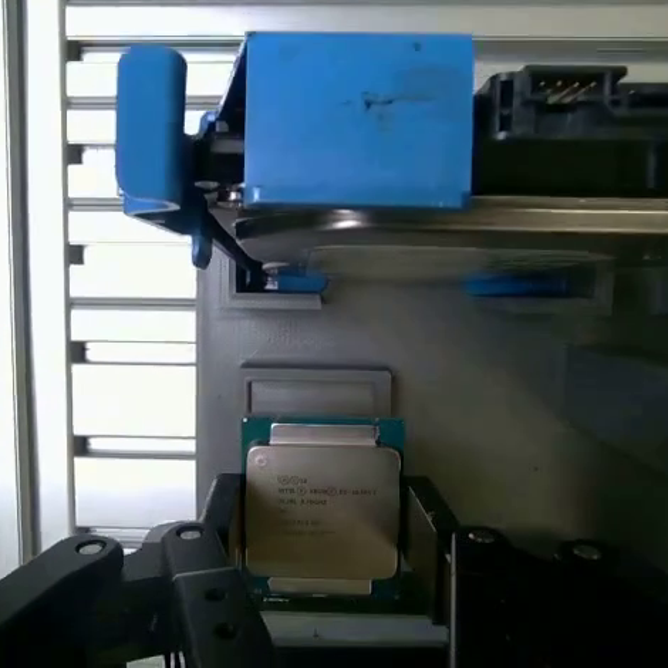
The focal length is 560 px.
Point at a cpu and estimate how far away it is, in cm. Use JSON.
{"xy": [320, 509], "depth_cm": 14.1}
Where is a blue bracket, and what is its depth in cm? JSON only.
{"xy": [358, 121], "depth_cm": 6.2}
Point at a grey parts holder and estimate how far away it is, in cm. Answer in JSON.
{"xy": [492, 398], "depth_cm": 21.8}
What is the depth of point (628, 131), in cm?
6.7
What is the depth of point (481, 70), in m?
0.215
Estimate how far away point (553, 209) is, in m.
0.068
